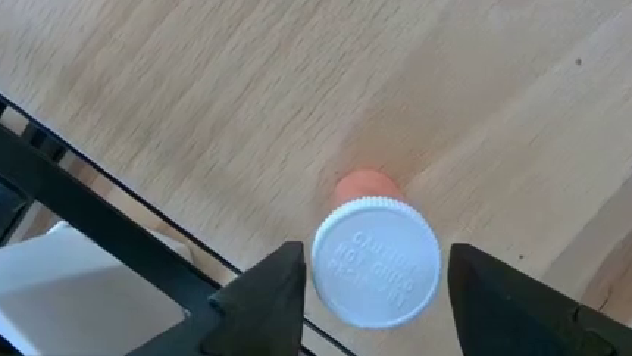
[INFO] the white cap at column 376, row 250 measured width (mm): 25
